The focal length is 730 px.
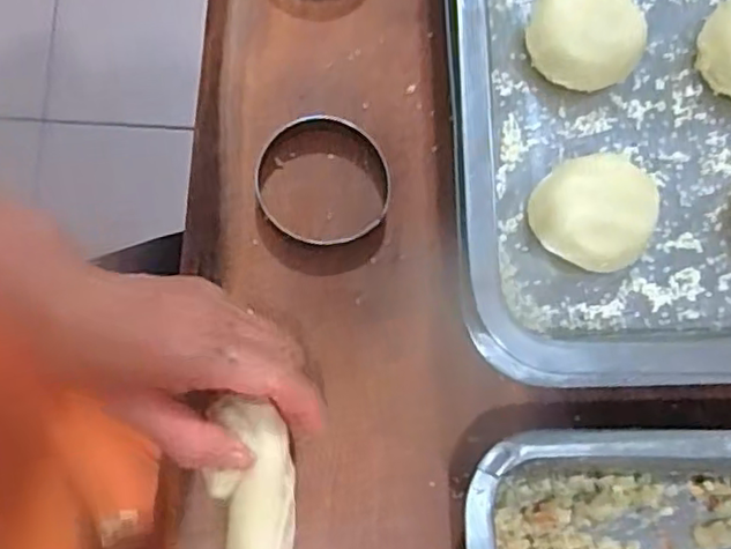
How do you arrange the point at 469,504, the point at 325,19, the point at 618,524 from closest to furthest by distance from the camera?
the point at 469,504 → the point at 618,524 → the point at 325,19

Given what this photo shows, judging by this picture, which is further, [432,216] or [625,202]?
[432,216]

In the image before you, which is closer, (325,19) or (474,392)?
(474,392)

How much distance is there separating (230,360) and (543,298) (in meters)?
0.149

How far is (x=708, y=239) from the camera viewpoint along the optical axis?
36.1 cm

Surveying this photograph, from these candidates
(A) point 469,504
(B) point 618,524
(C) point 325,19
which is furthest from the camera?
(C) point 325,19

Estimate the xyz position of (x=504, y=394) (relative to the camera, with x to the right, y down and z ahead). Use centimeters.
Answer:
(6.9, 6.0, 36.3)

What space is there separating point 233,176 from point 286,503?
6.44 inches

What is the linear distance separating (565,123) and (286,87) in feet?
0.468

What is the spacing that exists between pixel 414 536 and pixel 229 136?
8.59 inches

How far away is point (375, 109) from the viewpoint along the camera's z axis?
1.273 feet

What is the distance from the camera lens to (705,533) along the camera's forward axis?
349 millimetres

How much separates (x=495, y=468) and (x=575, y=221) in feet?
0.372

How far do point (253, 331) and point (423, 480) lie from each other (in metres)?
0.115

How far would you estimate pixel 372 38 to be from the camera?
397mm

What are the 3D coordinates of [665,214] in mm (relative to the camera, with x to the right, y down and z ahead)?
(145, -29, 360)

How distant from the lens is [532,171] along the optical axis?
35.4 centimetres

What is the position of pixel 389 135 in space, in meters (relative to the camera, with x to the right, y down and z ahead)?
(0.012, -0.071, 0.384)

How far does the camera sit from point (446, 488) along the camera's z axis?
347 millimetres

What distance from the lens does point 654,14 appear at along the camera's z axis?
389mm

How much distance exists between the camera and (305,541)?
33.8 cm

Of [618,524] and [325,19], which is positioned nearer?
[618,524]

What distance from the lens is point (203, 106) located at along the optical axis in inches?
15.10
